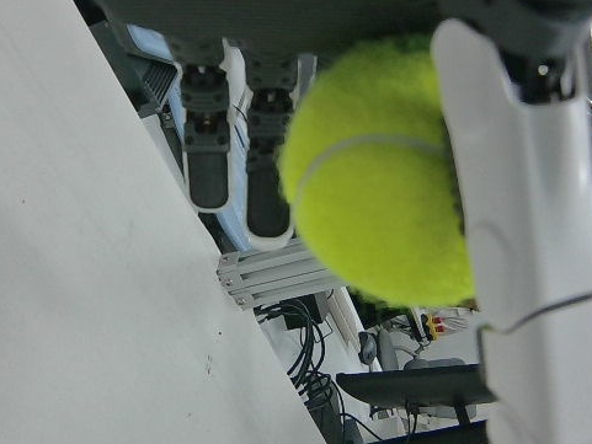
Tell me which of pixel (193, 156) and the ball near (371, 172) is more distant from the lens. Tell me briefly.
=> Pixel (193, 156) is more distant.
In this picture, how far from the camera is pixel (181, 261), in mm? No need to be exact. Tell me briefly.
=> Close to 582 millimetres.
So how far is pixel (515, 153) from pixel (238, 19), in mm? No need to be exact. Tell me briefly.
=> 47 millimetres or so.
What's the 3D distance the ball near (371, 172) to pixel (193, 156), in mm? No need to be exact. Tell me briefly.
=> Straight line: 112 millimetres.
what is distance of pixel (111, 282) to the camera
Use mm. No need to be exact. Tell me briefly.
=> It's about 459 millimetres away.
